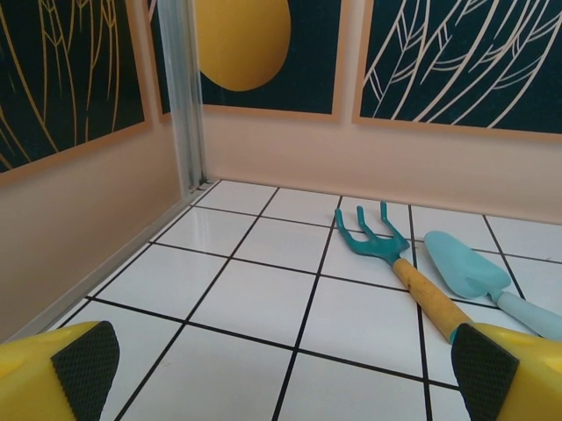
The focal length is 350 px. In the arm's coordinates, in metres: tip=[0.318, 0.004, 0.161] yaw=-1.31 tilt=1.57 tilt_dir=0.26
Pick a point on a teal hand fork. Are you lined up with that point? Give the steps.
Teal hand fork: at (386, 254)
Where the gripper would land if lowered straight down: below the image
Gap right in the image: about 0.119 m
Gap up in the image: about 0.257 m
Image right, in the arm's axes = (cos(yaw), sin(yaw)) = (cos(-1.31), sin(-1.31)) = (0.258, -0.966)
Image up, in the arm's axes = (-sin(yaw), cos(yaw)) = (0.966, 0.258)
Move = gap right * image right + gap up * image up = 0.119 * (0.258, -0.966) + 0.257 * (0.966, 0.258) = (0.279, -0.049) m
Target = tip + move = (0.318, 0.004) + (0.279, -0.049) = (0.597, -0.045) m
Length of the move = sqrt(0.279^2 + (-0.049)^2) = 0.283 m
Lined up (within 0.02 m)? 0.283 >= 0.02, so no
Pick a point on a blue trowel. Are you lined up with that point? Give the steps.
Blue trowel: at (474, 272)
Where the gripper would land if lowered straight down: below the image
Gap right in the image: about 0.199 m
Gap up in the image: about 0.220 m
Image right, in the arm's axes = (cos(yaw), sin(yaw)) = (cos(-1.31), sin(-1.31)) = (0.258, -0.966)
Image up, in the arm's axes = (-sin(yaw), cos(yaw)) = (0.966, 0.258)
Move = gap right * image right + gap up * image up = 0.199 * (0.258, -0.966) + 0.220 * (0.966, 0.258) = (0.264, -0.135) m
Target = tip + move = (0.318, 0.004) + (0.264, -0.135) = (0.582, -0.131) m
Length of the move = sqrt(0.264^2 + (-0.135)^2) = 0.297 m
Lined up (within 0.02 m)? 0.297 >= 0.02, so no
